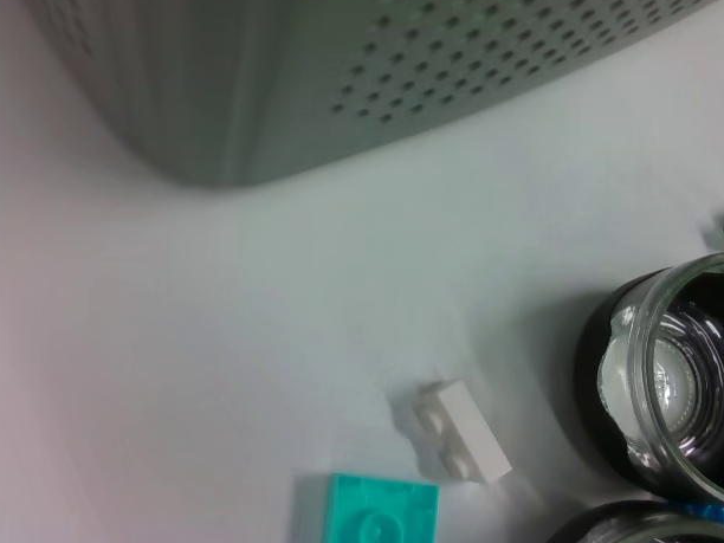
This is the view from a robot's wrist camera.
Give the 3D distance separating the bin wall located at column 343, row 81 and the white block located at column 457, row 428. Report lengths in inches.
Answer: 4.3 inches.
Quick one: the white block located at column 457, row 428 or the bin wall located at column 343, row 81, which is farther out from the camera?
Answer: The white block.
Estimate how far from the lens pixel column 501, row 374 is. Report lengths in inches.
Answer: 9.4 inches.
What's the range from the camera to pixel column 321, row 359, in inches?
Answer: 8.8 inches.
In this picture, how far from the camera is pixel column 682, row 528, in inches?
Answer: 7.8 inches.
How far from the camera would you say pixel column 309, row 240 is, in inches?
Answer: 9.1 inches.
